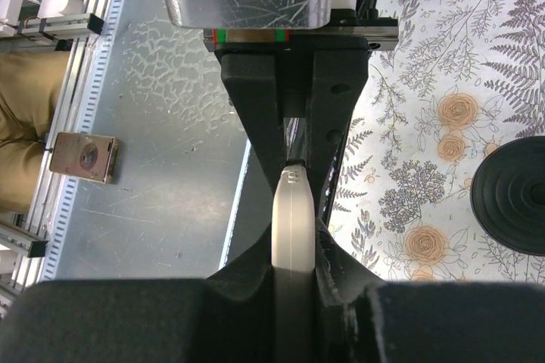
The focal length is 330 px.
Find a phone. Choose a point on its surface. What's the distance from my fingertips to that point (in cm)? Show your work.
Where the fingertips would meet: at (297, 225), depth ~ 14.9 cm
Phone: at (85, 153), depth ~ 56.0 cm
Ahead = object depth - fingertip depth = 56.0 - 14.9 = 41.1 cm
Right of the fingertips ~ -36.8 cm
Down from the fingertips ~ -7.4 cm
Total distance = sqrt(ahead**2 + right**2 + down**2) = sqrt(41.1**2 + (-36.8)**2 + (-7.4)**2) = 55.7 cm
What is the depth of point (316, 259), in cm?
9.8
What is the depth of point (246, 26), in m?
0.082
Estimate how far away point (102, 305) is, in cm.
3.3
